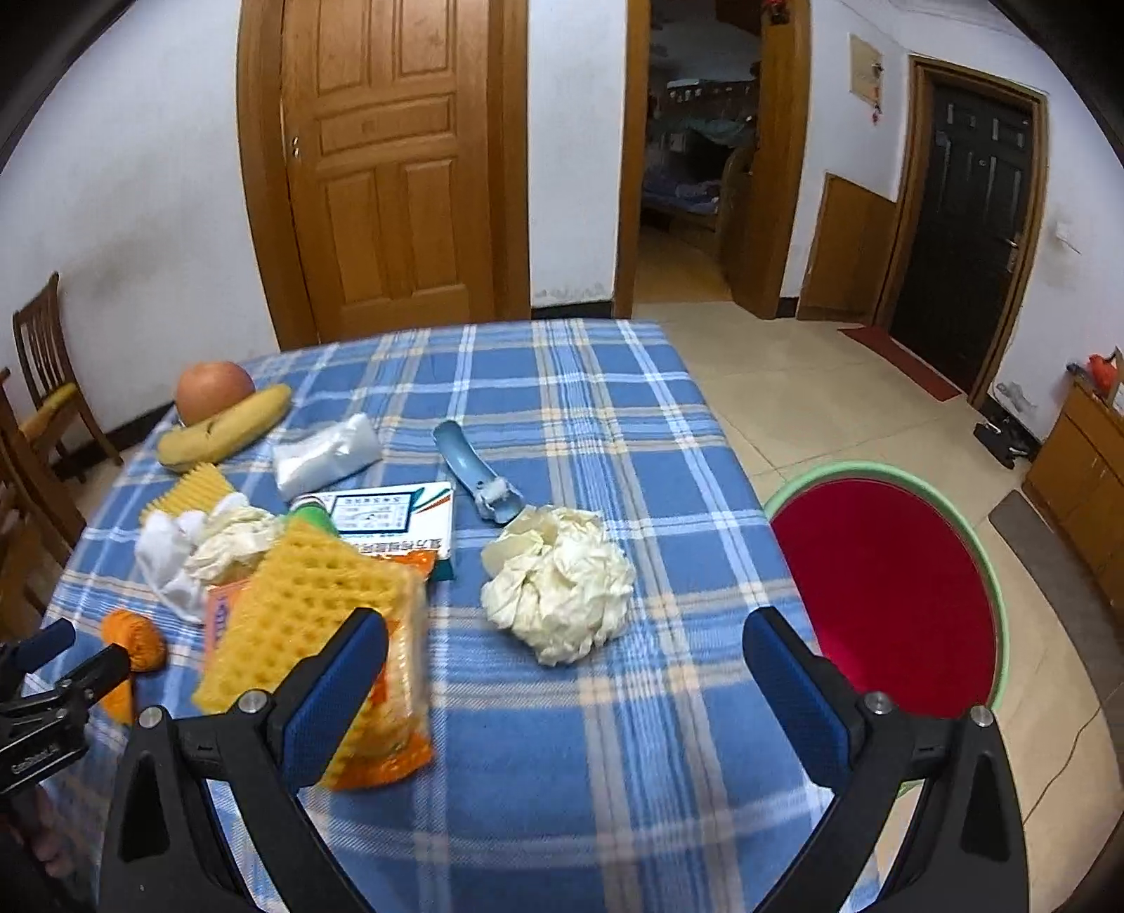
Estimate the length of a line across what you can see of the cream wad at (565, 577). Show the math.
Physical span: about 5.3 cm
Edge pixels: (508, 632), (610, 535)
Span in the image = sqrt((610 - 508)^2 + (632 - 535)^2) = 141 px
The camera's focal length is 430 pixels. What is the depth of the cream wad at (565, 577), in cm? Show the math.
Distance = focal length * physical span / span in the image = 430 * 5.3 / 141 = 16.2 cm
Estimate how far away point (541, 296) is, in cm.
156.3
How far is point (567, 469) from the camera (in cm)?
25.6
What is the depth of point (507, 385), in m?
0.324
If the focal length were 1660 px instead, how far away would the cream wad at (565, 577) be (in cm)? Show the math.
Distance = focal length * physical span / span in the image = 1660 * 5.3 / 141 = 62.4 cm
